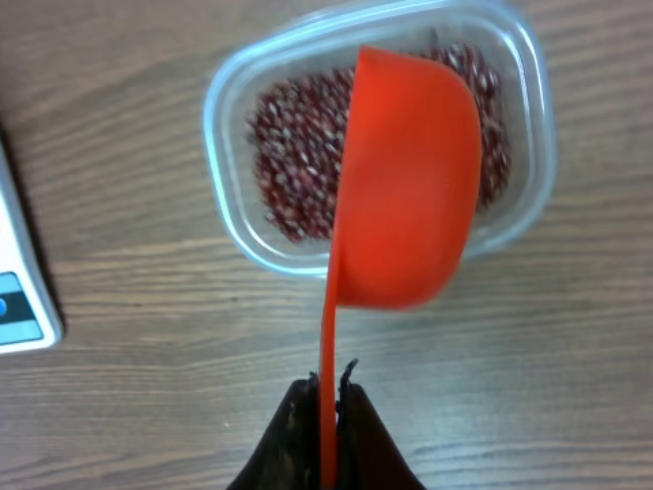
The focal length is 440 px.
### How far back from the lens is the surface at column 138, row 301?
approximately 0.325 meters

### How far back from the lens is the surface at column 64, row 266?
approximately 0.332 meters

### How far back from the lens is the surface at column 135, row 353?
approximately 0.334 meters

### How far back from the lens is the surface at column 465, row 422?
approximately 0.293 meters

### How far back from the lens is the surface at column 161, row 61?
approximately 0.287 meters

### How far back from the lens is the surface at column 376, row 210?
approximately 0.093 meters

